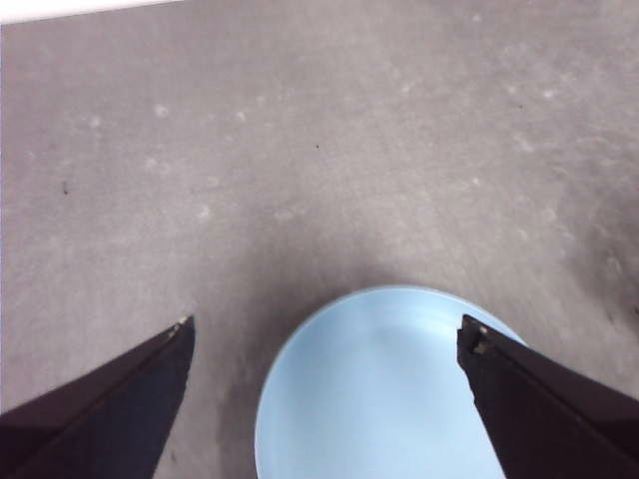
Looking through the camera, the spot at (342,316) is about 0.335 meters away.
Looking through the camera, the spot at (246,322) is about 0.350 meters away.
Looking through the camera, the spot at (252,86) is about 0.499 meters away.
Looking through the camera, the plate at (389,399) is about 0.317 meters away.
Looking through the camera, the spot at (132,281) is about 0.366 meters away.
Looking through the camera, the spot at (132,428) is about 0.096 meters away.
